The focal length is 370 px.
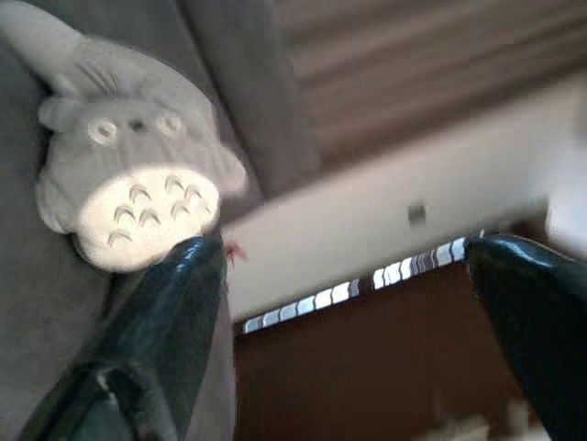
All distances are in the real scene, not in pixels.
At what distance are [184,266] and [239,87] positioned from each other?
0.863 meters

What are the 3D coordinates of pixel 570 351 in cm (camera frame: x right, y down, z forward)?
(5.0, 2.4, 6.7)

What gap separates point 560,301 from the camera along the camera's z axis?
6.9cm

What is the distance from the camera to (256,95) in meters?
0.875

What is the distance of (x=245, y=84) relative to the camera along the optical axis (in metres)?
0.872

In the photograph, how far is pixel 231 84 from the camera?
2.856 ft

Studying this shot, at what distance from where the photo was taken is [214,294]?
0.287 feet

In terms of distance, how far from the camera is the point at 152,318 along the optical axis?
64 mm

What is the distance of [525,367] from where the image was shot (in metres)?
0.079

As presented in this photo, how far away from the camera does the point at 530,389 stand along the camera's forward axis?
0.077m

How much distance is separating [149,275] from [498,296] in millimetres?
79

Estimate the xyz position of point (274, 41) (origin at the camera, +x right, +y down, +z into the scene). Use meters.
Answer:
(-0.048, -0.416, 0.866)

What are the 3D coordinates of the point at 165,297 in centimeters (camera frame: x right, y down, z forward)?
(-2.4, 1.5, 6.8)

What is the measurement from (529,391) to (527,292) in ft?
0.069

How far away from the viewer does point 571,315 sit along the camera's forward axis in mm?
67
